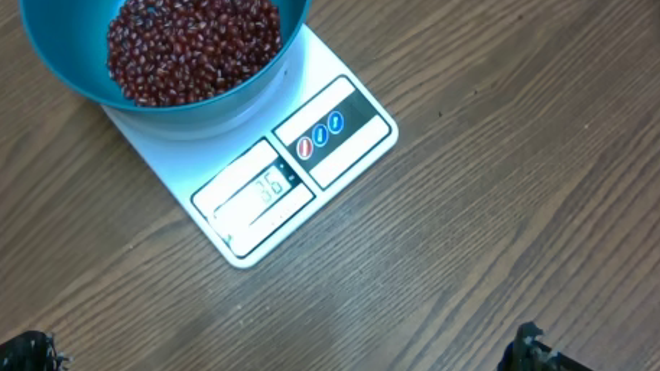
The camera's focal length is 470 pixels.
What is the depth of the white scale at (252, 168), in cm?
33.7
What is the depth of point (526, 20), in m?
0.369
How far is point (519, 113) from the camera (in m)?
0.353
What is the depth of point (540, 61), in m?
0.362
